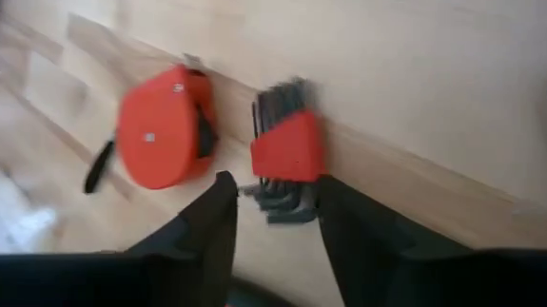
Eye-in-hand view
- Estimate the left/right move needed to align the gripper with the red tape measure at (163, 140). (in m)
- left: 0.055 m
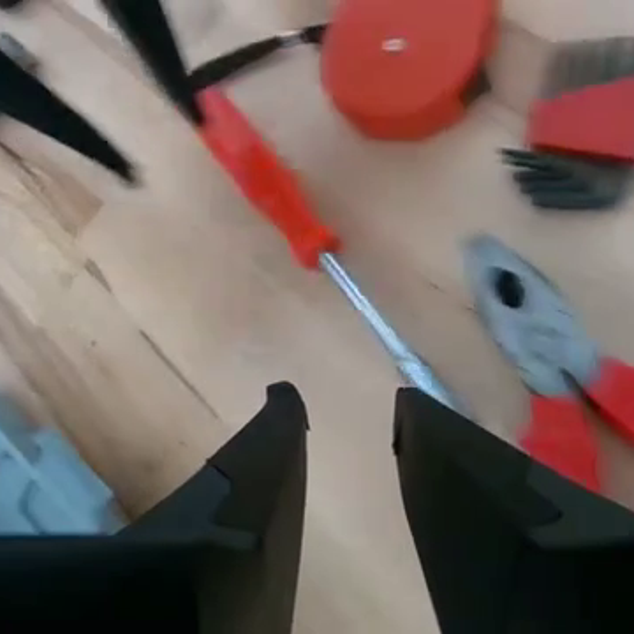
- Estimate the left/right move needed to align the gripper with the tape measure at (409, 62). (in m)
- right: 0.027 m
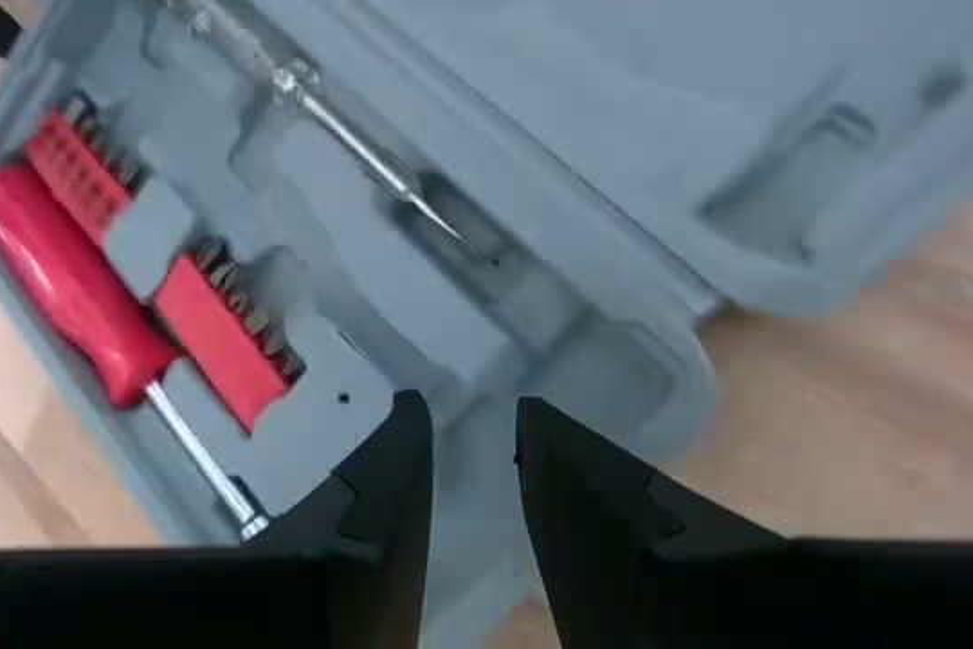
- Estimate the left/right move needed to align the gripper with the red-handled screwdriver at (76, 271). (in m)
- left: 0.112 m
